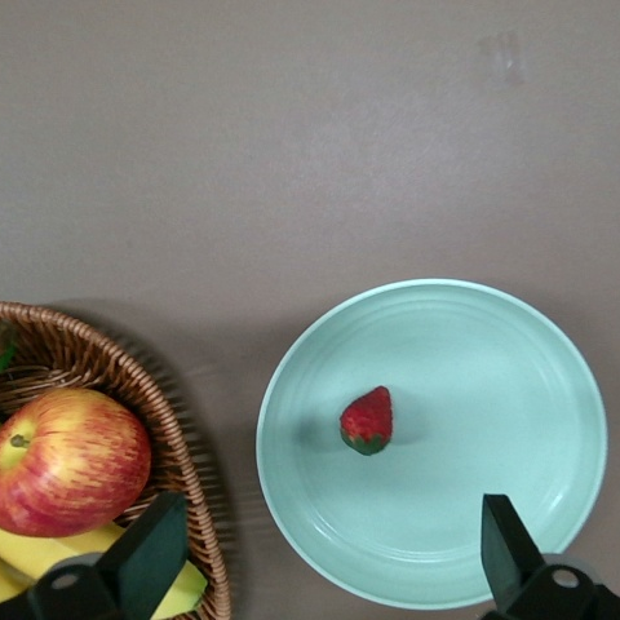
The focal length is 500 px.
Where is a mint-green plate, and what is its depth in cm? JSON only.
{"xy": [499, 410], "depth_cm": 29.9}
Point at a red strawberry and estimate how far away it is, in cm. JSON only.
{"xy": [367, 419], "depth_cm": 26.9}
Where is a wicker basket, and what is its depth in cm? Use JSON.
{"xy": [60, 351], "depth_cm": 28.2}
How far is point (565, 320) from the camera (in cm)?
29.6
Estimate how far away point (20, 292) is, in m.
0.29
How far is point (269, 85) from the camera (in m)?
0.28
